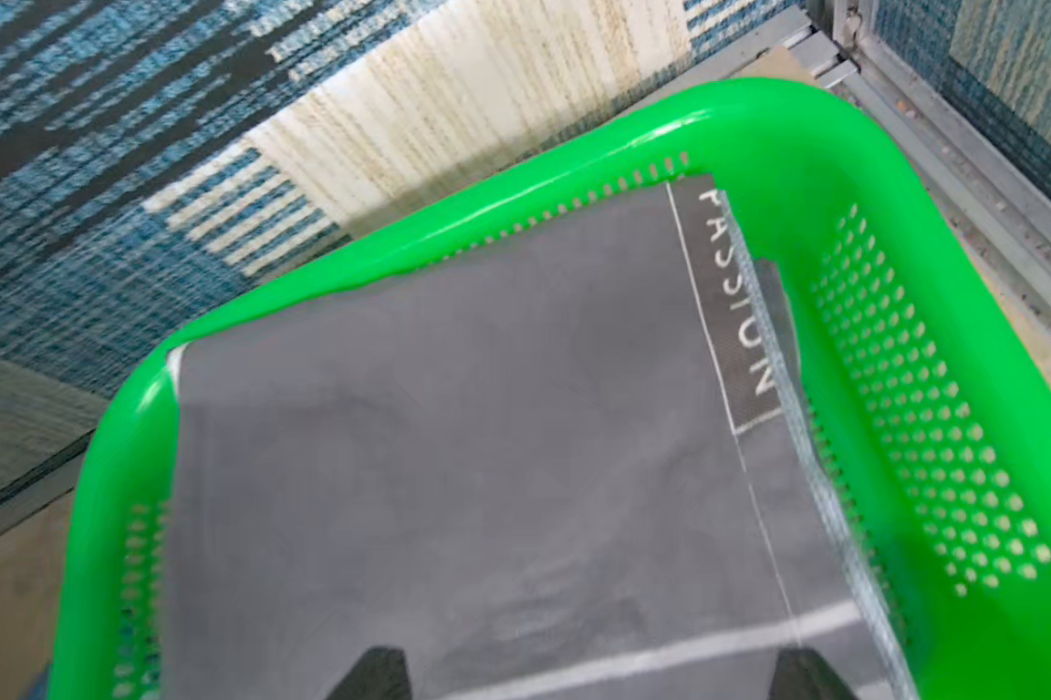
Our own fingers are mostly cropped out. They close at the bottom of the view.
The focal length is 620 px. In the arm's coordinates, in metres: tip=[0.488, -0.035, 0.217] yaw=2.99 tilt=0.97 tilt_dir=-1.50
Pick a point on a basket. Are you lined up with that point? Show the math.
Basket: pixel (1040, 626)
Where the gripper would land if it went straight down: (701, 686)
Error right in the image ≈ 0.103 m
Error up in the image ≈ 0.016 m
Image right, in the arm's axes = (cos(yaw), sin(yaw)) = (cos(2.99), sin(2.99)) = (-0.989, 0.151)
Image up, in the arm's axes = (-sin(yaw), cos(yaw)) = (-0.151, -0.989)
Move = error right × image right + error up × image up = 0.103 × (-0.989, 0.151) + 0.016 × (-0.151, -0.989) = (-0.104, 0.000) m
New position = tip + move = (0.488, -0.035) + (-0.104, 0.000) = (0.384, -0.035) m
Length of the move = √((-0.104)² + 0.000²) = 0.104 m
Lined up (within 0.02 m)? 0.104 ≥ 0.02, so no
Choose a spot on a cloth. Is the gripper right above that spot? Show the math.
Cloth: pixel (486, 474)
Where the gripper would land if it went straight down: (701, 686)
Error right in the image ≈ -0.081 m
Error up in the image ≈ 0.069 m
Image right, in the arm's axes = (cos(yaw), sin(yaw)) = (cos(2.99), sin(2.99)) = (-0.989, 0.151)
Image up, in the arm's axes = (-sin(yaw), cos(yaw)) = (-0.151, -0.989)
Move = error right × image right + error up × image up = -0.081 × (-0.989, 0.151) + 0.069 × (-0.151, -0.989) = (0.070, -0.080) m
New position = tip + move = (0.488, -0.035) + (0.070, -0.080) = (0.558, -0.115) m
Length of the move = √(0.070² + (-0.080)²) = 0.106 m
Lined up (within 0.02 m)? 0.106 ≥ 0.02, so no
